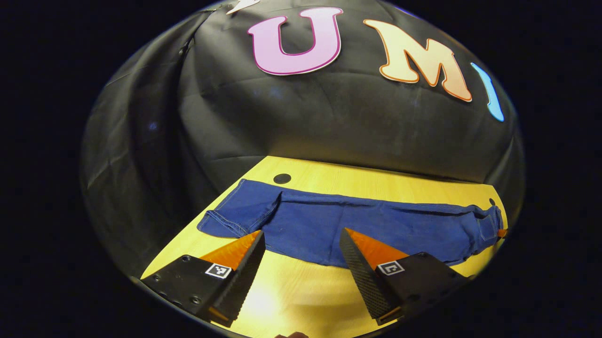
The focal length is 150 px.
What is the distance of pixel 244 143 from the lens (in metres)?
0.562

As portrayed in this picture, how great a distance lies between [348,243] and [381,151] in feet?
1.219

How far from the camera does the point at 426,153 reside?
13.30 inches

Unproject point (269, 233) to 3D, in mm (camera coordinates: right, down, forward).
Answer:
(-63, 136, 273)

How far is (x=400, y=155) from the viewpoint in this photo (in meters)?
0.382

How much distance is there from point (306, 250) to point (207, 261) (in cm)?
20.0

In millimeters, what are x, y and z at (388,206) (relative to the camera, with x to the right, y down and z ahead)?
(200, 89, 295)

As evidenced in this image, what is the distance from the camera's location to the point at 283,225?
28.9 cm

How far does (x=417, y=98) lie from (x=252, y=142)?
58.1 cm

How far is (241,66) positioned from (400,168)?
2.131 feet

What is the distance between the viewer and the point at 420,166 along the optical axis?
14.76 inches

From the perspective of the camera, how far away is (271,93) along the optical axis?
1.300 ft

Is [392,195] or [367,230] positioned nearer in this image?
[367,230]

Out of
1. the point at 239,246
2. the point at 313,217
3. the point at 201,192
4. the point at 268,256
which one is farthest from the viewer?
the point at 201,192

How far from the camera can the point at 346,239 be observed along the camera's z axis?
0.132 meters

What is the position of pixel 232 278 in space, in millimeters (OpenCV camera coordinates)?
(-41, 72, 61)

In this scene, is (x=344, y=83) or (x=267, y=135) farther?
(x=267, y=135)

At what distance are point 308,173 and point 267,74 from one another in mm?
378

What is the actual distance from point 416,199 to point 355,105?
331 millimetres

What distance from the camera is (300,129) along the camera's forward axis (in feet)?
1.488

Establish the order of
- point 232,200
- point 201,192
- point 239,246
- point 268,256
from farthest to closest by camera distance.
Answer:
point 201,192 → point 232,200 → point 268,256 → point 239,246

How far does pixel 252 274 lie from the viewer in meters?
0.088

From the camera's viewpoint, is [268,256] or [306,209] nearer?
[268,256]
